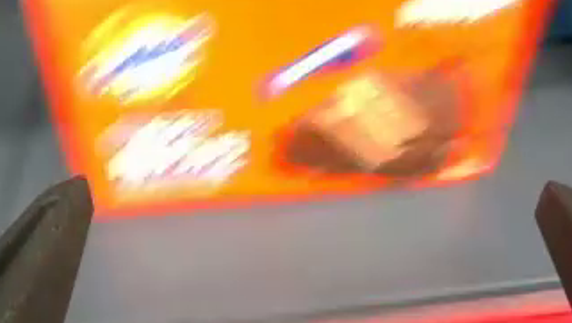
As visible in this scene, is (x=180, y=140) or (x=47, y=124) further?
(x=47, y=124)

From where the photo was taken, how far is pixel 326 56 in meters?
0.240

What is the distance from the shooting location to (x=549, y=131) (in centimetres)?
32.4

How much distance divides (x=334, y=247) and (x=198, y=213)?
6.4cm

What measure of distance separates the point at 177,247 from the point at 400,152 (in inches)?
4.28

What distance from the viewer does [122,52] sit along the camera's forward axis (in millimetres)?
228

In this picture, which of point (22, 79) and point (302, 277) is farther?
point (22, 79)

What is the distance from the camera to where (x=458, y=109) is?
0.262 m

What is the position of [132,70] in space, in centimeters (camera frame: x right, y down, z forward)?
(-6.0, -3.5, 23.2)

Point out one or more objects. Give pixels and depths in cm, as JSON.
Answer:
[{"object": "orange box", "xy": [280, 56], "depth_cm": 23.8}]

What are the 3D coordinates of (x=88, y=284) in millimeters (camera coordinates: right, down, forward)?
(-79, 49, 228)

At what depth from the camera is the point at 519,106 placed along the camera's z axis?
0.342 m

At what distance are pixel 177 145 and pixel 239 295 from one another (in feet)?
0.231

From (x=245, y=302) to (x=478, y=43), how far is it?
141 millimetres

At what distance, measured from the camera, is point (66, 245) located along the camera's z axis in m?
0.107

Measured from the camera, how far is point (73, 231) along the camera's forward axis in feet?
0.365

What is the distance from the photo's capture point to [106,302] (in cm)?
22.1
